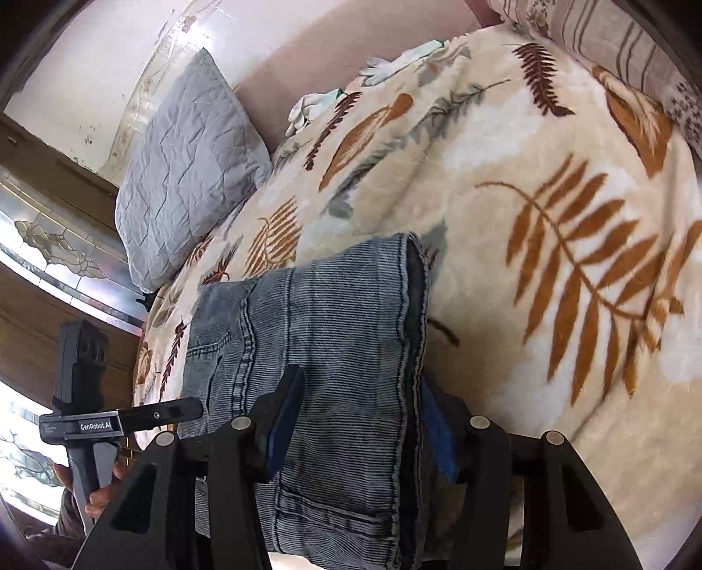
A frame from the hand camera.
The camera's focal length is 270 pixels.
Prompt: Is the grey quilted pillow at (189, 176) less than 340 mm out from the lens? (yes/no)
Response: no

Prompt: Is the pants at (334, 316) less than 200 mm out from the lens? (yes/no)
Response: yes

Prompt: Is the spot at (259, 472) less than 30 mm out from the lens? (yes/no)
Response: no

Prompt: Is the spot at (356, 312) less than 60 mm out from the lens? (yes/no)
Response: no

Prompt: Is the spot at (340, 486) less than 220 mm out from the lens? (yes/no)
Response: yes

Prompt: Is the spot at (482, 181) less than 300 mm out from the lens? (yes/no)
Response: yes

